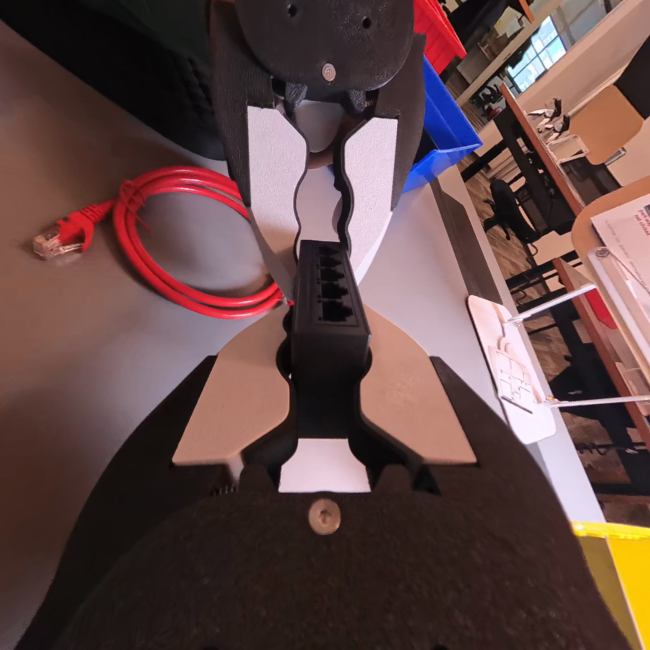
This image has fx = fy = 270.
How far from the camera would you say the grey table at column 88, row 351 is (cm)? Round it. Answer in JSON.
Answer:
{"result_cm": 14}
Can you tell me which is farther away, the red bin at column 436, row 31 or the black switch at column 327, row 380? Answer in JSON.
Answer:
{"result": "red bin"}
whats closer to the camera the dark sleeve at column 141, row 70 or the surface at column 343, row 160
Answer in JSON.
Answer:
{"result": "surface at column 343, row 160"}
Pick the farther one: the surface at column 455, row 589 or the surface at column 337, row 343. Answer in JSON.
Answer:
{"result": "surface at column 337, row 343"}
